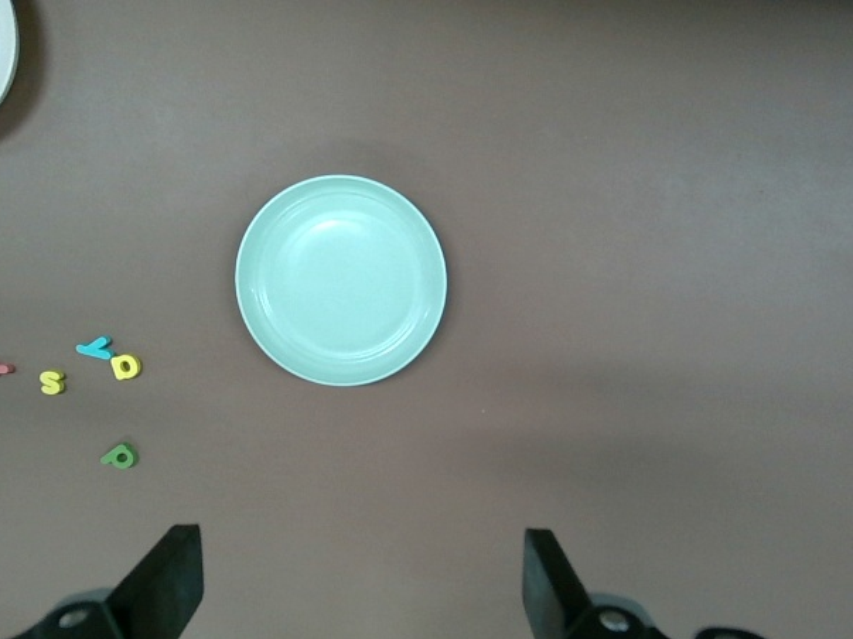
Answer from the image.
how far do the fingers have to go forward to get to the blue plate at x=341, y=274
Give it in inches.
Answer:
15.1 inches
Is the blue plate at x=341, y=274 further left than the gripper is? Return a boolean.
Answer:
True
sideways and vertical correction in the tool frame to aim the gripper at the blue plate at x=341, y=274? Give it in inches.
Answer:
1.8 inches to the left, 3.2 inches up
